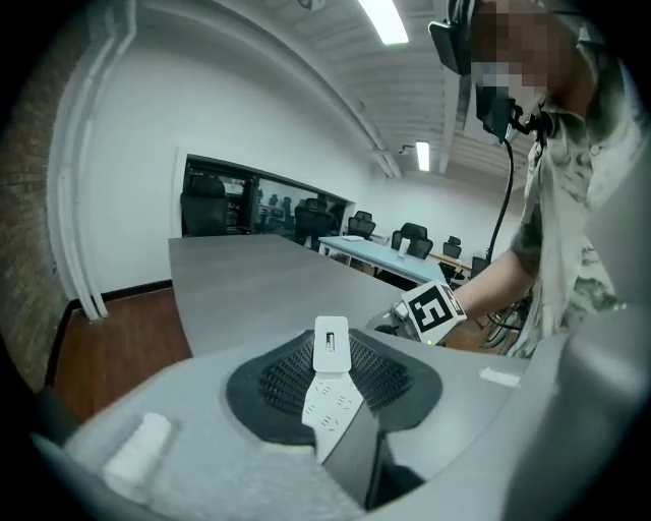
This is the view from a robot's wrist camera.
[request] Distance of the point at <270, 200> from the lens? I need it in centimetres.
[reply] Approximately 197.5 centimetres.
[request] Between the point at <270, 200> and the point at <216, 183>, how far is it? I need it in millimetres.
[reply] Approximately 862 millimetres.
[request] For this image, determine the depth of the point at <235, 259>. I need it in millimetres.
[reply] Approximately 625 millimetres.
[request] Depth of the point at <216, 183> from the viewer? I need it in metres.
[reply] Approximately 1.153 metres.
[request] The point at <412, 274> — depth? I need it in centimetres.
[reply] Approximately 101.6 centimetres.
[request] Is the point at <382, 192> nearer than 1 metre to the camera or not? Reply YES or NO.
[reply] NO.
